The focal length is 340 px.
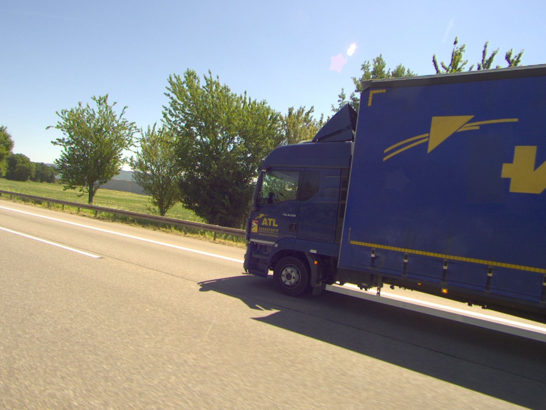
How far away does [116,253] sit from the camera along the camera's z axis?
29.2 feet

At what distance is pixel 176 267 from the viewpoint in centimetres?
803

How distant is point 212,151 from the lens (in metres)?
22.3

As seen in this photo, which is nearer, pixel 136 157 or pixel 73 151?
pixel 136 157

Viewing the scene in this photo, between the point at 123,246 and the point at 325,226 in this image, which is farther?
the point at 123,246

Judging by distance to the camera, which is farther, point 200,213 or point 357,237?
point 200,213

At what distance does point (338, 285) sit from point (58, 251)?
21.8 feet

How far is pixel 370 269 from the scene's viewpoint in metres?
6.39

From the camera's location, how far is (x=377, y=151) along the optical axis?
6113mm

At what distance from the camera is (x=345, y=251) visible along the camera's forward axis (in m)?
6.10

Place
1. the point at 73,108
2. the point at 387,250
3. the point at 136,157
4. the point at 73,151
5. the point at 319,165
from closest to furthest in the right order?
the point at 387,250
the point at 319,165
the point at 136,157
the point at 73,151
the point at 73,108

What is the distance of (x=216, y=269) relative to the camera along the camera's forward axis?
27.8ft

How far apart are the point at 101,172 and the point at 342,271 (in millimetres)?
29676

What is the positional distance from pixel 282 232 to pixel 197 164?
18.1 meters

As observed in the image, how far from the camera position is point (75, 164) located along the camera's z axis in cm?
2958

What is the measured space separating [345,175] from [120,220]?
18838 mm

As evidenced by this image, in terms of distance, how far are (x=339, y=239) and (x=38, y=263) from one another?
19.4 feet

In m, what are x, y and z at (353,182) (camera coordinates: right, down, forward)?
(1.47, -0.39, 6.22)

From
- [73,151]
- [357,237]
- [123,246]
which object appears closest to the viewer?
[357,237]

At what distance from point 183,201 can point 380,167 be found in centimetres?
2056

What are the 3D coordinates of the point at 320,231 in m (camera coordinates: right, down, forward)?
(0.90, 0.48, 6.40)

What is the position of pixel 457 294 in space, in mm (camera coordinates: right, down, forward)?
(2980, 1392, 5519)

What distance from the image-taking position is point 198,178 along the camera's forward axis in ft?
72.9
